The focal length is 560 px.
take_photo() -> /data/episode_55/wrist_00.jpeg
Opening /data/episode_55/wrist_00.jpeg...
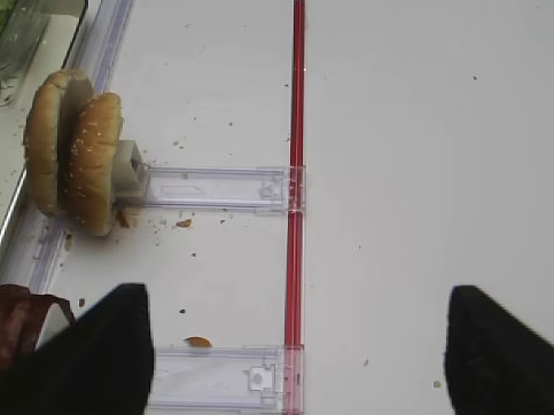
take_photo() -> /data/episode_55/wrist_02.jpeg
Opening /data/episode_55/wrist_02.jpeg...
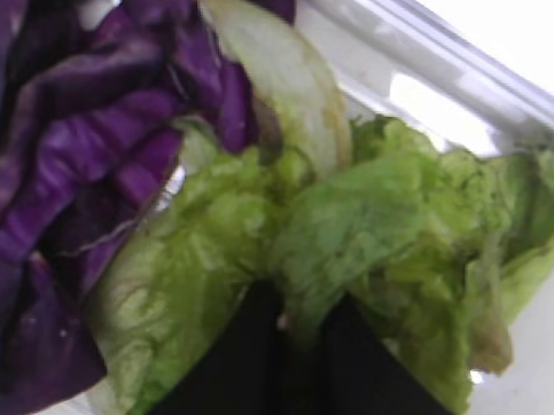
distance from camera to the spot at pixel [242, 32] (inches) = 4
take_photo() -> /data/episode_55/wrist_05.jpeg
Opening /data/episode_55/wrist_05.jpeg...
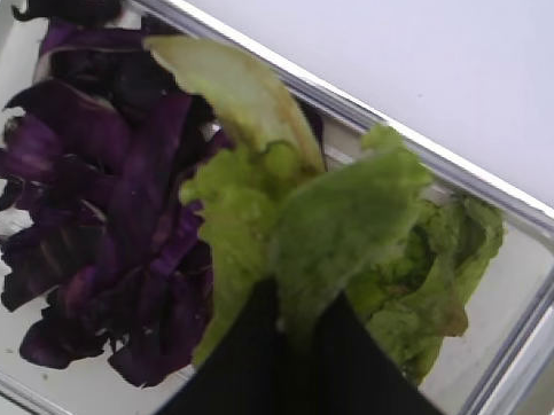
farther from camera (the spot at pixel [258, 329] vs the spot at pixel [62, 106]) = spot at pixel [62, 106]
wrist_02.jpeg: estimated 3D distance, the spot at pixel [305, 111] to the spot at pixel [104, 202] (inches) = 2
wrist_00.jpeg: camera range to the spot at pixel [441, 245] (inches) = 15
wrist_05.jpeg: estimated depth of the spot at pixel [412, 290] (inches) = 8
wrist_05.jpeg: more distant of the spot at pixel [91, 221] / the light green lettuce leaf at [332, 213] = spot at pixel [91, 221]
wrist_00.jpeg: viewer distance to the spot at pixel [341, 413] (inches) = 13
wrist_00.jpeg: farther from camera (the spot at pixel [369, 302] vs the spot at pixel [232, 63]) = spot at pixel [232, 63]
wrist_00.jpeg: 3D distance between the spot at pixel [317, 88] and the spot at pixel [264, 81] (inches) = 2
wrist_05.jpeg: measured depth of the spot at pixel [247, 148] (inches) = 5
